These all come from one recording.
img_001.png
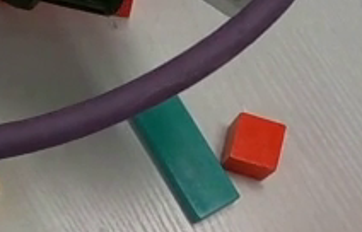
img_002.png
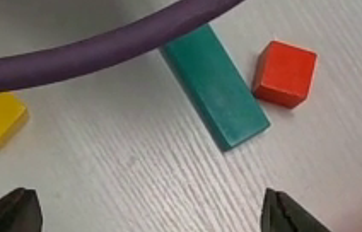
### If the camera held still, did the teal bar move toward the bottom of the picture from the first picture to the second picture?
no

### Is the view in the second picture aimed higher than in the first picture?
no

